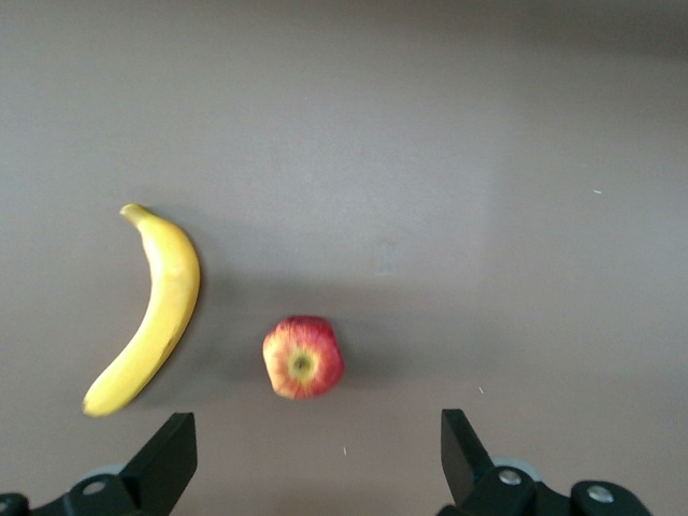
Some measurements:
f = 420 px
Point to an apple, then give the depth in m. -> (302, 357), 0.346 meters
